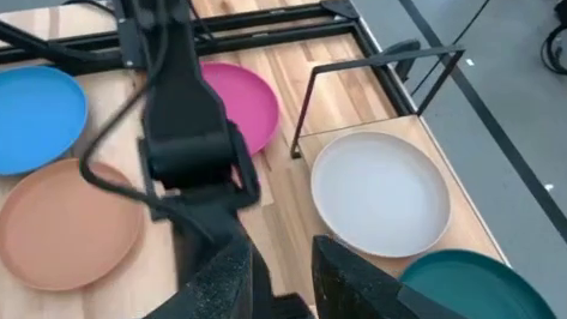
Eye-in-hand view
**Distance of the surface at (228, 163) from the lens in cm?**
It's roughly 30.0 cm from the lens.

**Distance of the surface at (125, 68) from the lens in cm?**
It's roughly 66.3 cm from the lens.

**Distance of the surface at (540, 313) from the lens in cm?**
It's roughly 43.6 cm from the lens.

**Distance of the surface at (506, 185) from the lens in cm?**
It's roughly 175.2 cm from the lens.

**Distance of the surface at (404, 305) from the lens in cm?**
It's roughly 6.7 cm from the lens.

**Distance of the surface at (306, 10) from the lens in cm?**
It's roughly 77.6 cm from the lens.

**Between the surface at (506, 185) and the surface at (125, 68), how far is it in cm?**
approx 166.4 cm

